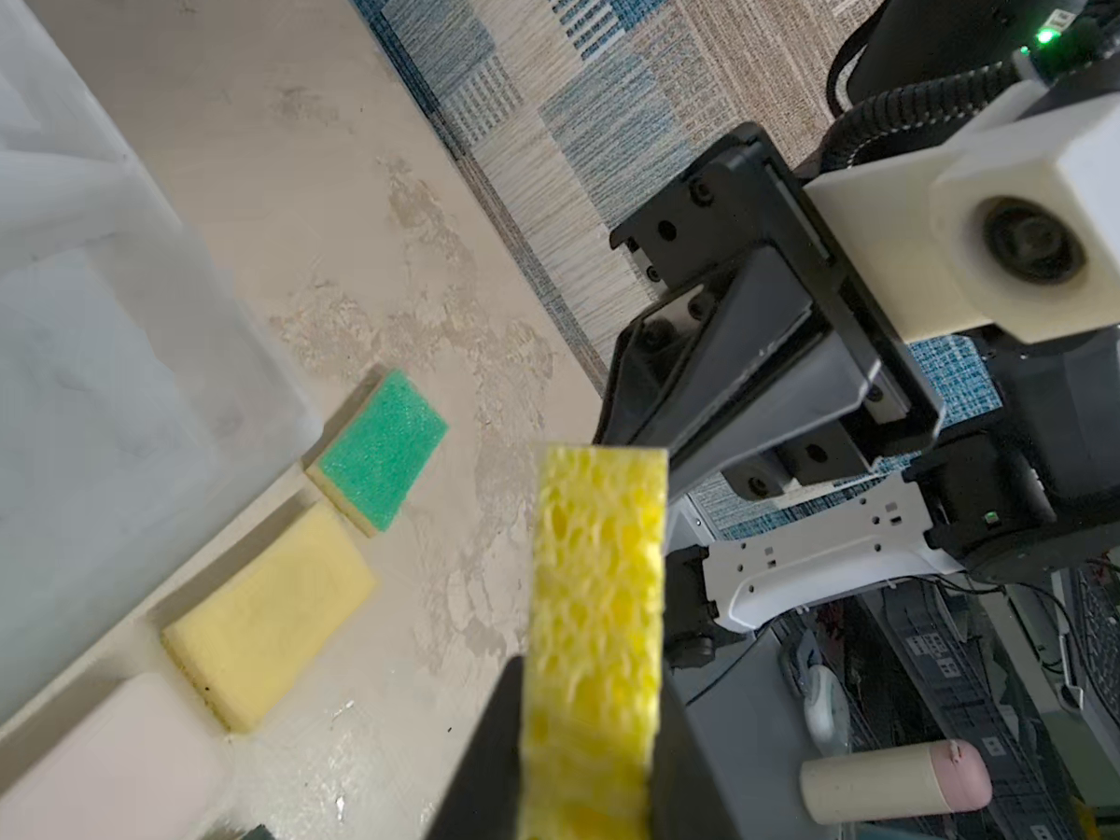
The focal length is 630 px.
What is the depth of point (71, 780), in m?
0.29
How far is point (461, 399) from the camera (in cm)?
60.5
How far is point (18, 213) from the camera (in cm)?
17.0
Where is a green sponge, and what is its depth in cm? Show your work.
Pixel: (371, 465)
Endpoints: (349, 423), (415, 478)
Span in the image = √((415 − 349)² + (478 − 423)²) = 86 px
True span ≈ 6.6 cm
Depth = focal length × true span ÷ span in the image = 630 × 6.6 ÷ 86 = 48.3 cm
